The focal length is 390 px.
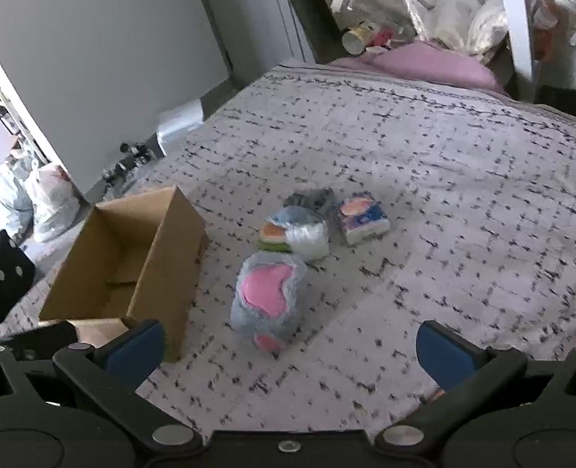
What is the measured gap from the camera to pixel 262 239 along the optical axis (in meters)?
0.454

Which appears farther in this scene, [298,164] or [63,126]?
[63,126]

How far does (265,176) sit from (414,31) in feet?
1.637

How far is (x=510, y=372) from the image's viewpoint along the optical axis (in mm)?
70

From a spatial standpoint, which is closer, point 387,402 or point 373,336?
point 387,402

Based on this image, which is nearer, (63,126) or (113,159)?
(63,126)

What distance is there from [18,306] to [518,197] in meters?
0.740

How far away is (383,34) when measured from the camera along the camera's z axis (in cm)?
81.7

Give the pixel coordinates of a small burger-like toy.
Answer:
[273,232]

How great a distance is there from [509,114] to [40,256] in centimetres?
160.1

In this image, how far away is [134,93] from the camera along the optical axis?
4.738 ft

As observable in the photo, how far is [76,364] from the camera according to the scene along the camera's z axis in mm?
75

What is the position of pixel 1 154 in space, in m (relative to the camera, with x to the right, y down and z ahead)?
(-1.837, -0.502, 1.985)

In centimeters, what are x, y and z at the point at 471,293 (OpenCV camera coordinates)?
(17.8, 5.9, 34.9)

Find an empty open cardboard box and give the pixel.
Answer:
(132,271)

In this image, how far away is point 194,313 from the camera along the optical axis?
0.439 meters

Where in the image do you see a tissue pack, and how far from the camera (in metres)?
[363, 221], 0.422 metres

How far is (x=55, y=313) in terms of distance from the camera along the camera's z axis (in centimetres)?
40.1

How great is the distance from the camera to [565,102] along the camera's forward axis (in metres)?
0.753
